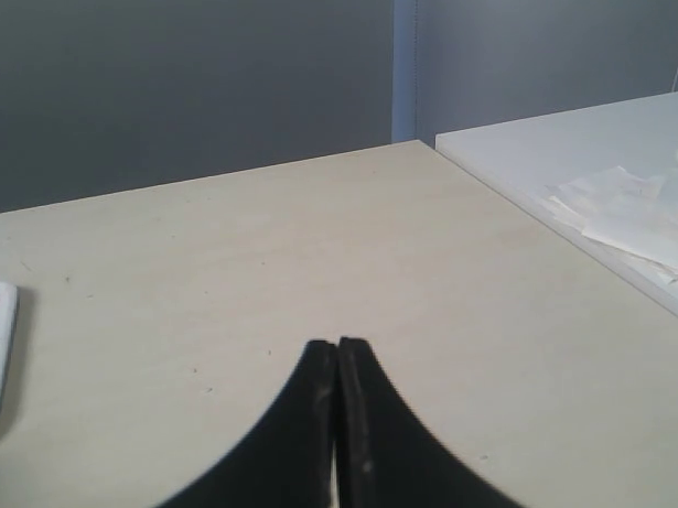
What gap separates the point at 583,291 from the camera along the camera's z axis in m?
0.442

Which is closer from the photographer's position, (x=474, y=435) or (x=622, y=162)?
(x=474, y=435)

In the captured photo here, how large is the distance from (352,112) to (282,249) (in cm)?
51.2

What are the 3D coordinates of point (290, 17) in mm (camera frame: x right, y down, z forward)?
(-76, -370, 838)

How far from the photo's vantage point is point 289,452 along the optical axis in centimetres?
7.5

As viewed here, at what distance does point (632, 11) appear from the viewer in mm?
1136

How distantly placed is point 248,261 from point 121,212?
0.640ft

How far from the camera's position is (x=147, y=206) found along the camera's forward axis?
2.023 ft

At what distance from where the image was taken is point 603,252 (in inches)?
18.85

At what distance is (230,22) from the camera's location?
0.805 m

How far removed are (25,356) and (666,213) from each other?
0.561m

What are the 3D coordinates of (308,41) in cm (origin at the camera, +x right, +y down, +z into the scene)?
(-5.0, -34.4, 86.8)

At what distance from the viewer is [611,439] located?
326 millimetres

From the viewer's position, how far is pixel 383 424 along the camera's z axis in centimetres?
8.3

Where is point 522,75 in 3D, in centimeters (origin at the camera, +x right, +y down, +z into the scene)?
(37.1, -36.3, 109.4)

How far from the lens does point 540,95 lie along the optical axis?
3.751 ft

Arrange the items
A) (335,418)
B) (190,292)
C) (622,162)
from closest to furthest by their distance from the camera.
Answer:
(335,418) → (190,292) → (622,162)

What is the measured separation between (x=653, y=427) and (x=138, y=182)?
2.508 feet

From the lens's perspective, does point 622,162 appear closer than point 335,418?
No

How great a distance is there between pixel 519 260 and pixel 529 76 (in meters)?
0.757

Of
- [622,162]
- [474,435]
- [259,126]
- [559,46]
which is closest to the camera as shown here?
[474,435]

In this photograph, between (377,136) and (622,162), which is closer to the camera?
(622,162)

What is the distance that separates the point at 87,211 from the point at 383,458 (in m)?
0.617
